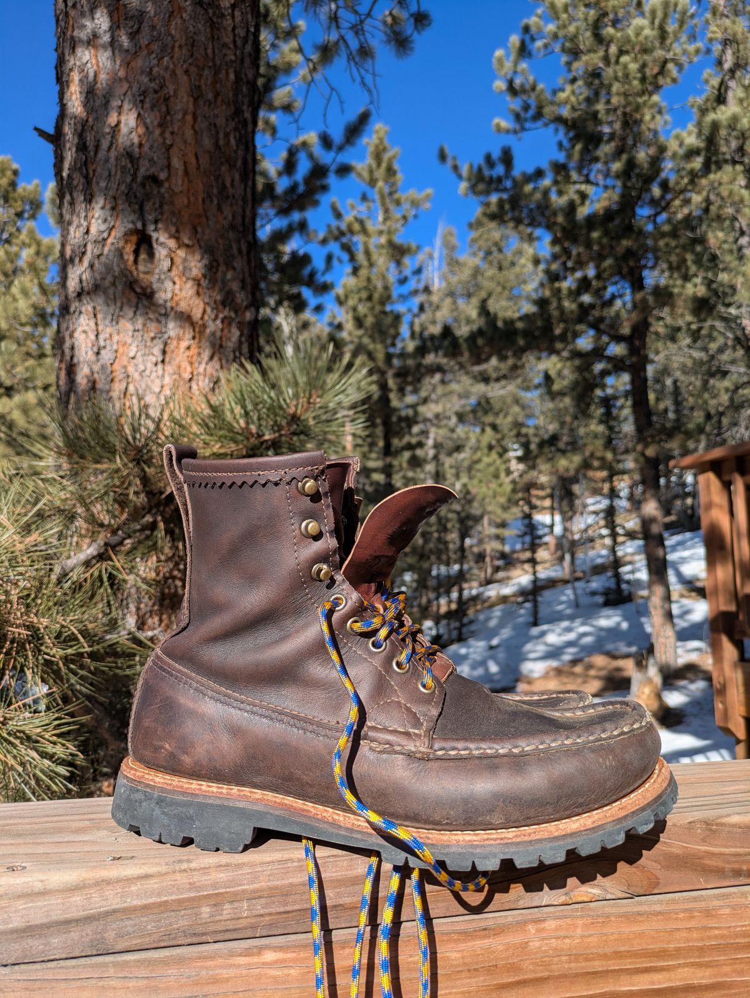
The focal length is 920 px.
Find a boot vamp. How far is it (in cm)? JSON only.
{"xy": [519, 762], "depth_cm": 47.4}
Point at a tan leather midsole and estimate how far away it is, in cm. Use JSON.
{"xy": [432, 836], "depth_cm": 47.0}
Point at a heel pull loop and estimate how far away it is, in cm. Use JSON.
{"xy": [184, 507], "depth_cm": 54.5}
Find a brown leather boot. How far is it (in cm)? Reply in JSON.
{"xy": [300, 699], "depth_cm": 50.3}
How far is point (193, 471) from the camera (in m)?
0.533
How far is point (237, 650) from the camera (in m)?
0.521
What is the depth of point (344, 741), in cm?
47.9
